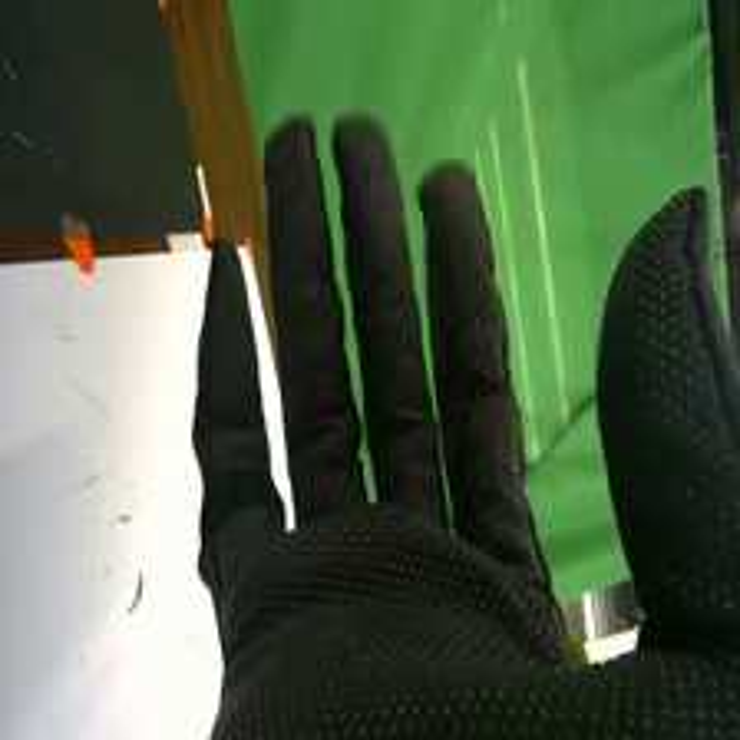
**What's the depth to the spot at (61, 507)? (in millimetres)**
175 millimetres

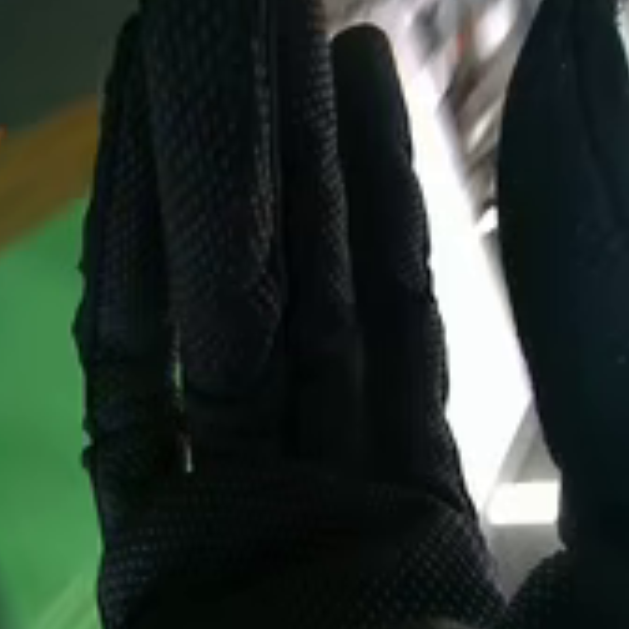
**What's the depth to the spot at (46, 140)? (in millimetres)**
320 millimetres

